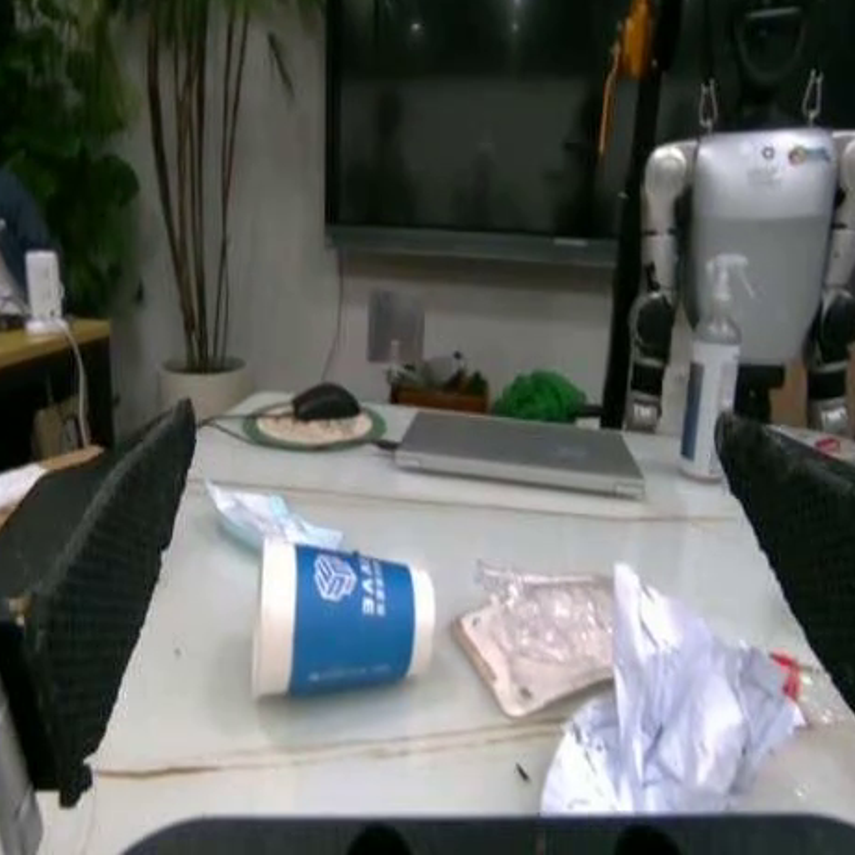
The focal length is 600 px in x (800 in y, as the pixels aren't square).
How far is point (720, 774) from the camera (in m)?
0.33
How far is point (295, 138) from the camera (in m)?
2.64
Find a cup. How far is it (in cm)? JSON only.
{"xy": [342, 614], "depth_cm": 39.5}
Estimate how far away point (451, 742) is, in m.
0.38
